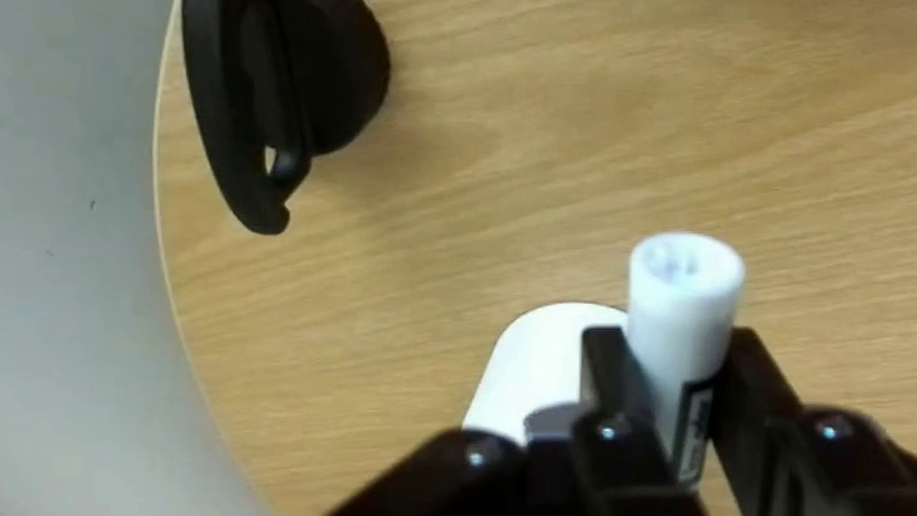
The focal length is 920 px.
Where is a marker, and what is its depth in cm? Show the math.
Location: (685, 271)
Opposite edges: (629, 346), (719, 366)
Span in pixels = √((719 − 629)² + (366 − 346)²) = 92 px
Real span ≈ 1.5 cm
Distance = focal length × real span / span in pixels = 920 × 1.5 / 92 = 15.0 cm
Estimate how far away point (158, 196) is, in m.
0.42
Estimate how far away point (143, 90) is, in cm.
58.7
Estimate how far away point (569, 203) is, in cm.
35.3
